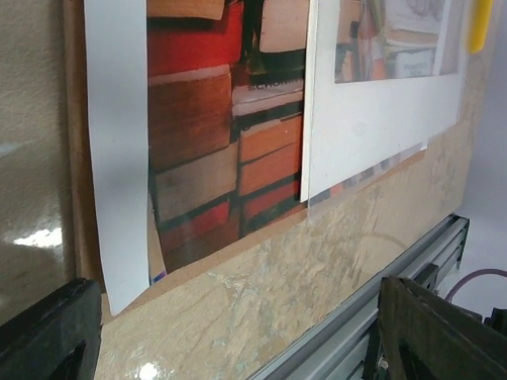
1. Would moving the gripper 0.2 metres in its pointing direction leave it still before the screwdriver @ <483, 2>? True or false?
true
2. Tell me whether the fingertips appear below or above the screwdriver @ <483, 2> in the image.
below
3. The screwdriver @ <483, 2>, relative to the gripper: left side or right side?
right
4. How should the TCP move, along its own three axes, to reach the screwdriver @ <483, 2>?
0.229 metres right / 0.048 metres up / 0.326 metres forward
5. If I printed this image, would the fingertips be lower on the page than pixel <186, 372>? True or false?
false
